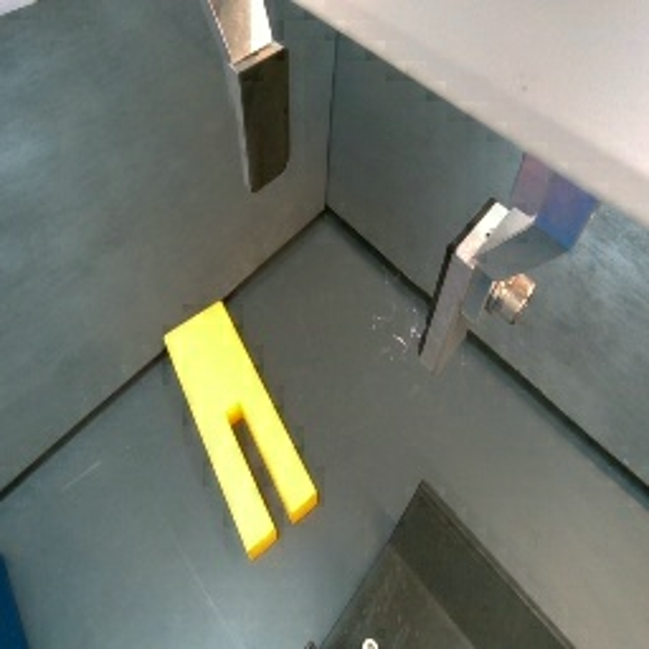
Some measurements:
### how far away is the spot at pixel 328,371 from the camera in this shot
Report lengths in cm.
33.1 centimetres

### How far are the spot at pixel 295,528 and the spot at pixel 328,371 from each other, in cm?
9.9 centimetres

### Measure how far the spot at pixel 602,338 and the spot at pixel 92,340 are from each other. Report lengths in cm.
38.3 centimetres

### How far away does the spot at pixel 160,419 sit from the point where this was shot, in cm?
31.1 centimetres

